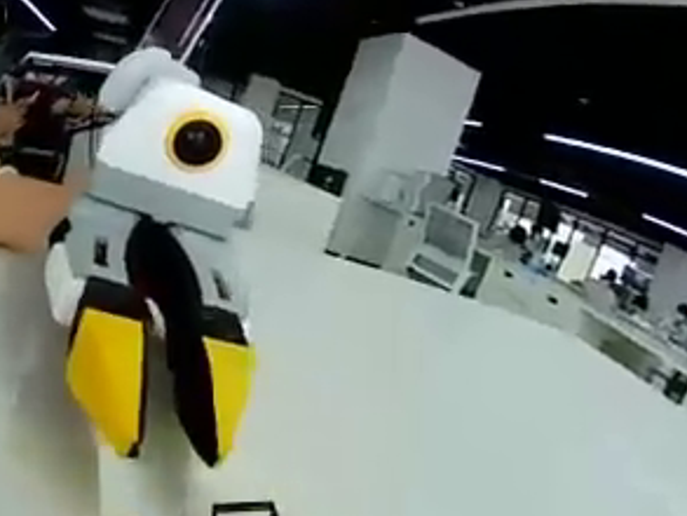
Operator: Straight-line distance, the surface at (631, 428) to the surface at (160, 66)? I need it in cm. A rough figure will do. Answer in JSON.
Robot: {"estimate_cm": 55}
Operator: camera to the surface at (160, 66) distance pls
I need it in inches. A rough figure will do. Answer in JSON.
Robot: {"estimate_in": 9}
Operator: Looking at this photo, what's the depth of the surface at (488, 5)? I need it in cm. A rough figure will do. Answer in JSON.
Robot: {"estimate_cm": 377}
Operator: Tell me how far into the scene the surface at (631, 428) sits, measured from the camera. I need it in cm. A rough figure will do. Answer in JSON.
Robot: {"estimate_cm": 46}
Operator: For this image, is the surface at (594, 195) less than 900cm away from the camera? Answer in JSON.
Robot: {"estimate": true}
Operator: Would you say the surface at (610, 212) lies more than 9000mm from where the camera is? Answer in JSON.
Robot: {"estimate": false}
